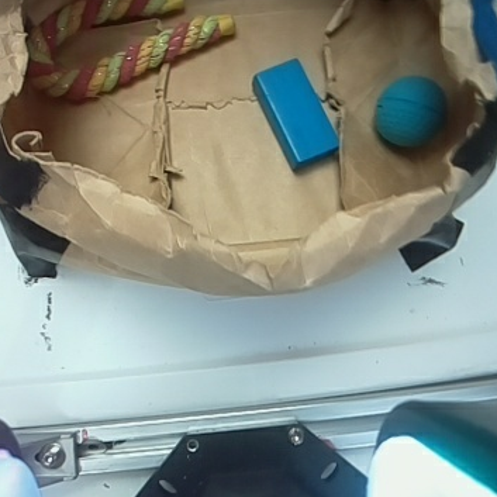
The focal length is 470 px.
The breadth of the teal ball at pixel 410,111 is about 3.8 cm.
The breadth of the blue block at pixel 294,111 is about 3.3 cm.
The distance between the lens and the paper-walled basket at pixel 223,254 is 15.6 cm.
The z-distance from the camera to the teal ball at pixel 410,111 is 25.4 cm.
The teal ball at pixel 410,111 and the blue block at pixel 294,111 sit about 6.4 cm from each other.
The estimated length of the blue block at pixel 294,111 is 6.5 cm.
